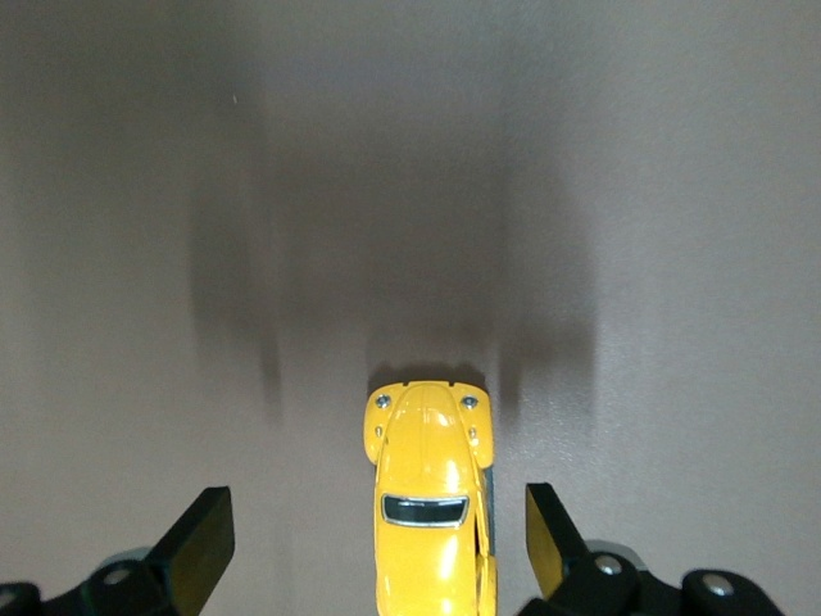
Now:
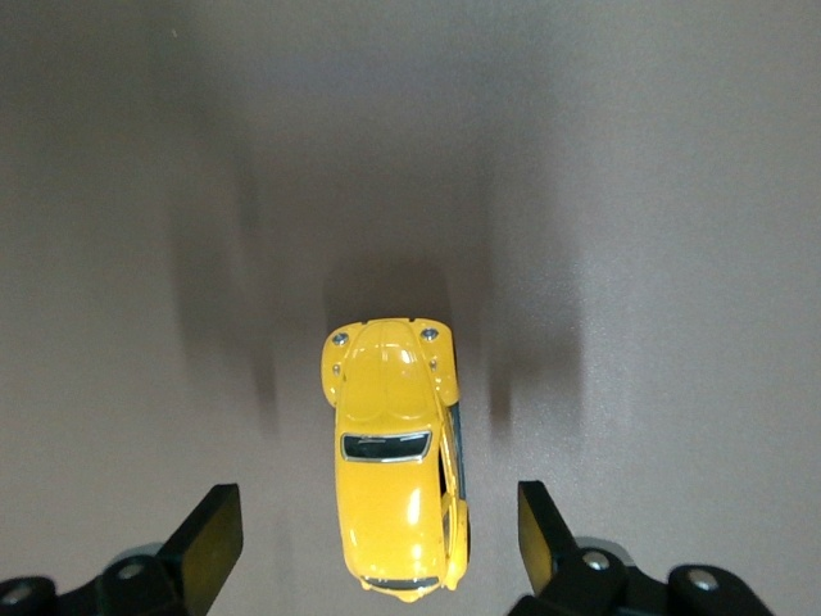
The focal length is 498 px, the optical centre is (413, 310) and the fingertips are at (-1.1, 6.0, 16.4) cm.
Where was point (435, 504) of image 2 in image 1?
[470, 568]
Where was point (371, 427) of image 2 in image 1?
[411, 490]
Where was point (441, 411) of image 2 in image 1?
[478, 475]
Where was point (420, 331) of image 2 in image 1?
[460, 398]
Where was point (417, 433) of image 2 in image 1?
[455, 498]
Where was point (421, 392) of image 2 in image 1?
[459, 457]
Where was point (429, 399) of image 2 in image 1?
[466, 465]
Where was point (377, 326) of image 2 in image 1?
[419, 390]
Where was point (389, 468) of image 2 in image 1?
[427, 531]
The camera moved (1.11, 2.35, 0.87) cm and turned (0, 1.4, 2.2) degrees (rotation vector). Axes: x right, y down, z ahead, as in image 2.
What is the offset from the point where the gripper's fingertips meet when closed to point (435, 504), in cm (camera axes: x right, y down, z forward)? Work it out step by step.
In image 1: (470, 568)
Lens distortion: small
Corrected for the turn = (470, 568) rotated by (0, -1.4, -2.2) degrees = (468, 565)
Parallax in y = 565 - 504 = 61 px
Pixels from centre = 565 - 310 = 255 px
Depth = (focal length * move down - pixels from centre * move ahead) / parallax = (498 * 2.35 - 255 * 0.87) / 61 = (1170.3 - 221.85) / 61 = 948.45 / 61 = 15.5 cm
Right of the camera = (x - centre x) * depth / focal length = (435 - 413) * 15.5 / 498 = 0.7 cm
Down from the camera = (y - centre y) * depth / focal length = (504 - 310) * 15.5 / 498 = 6.0 cm
From the fingertips = (right, down, depth) - fingertips = (0.7, 6.0, 15.5) - (-1.1, 6.0, 16.4) = (1.8, 0.0, -0.9) cm
Between the fingers? yes
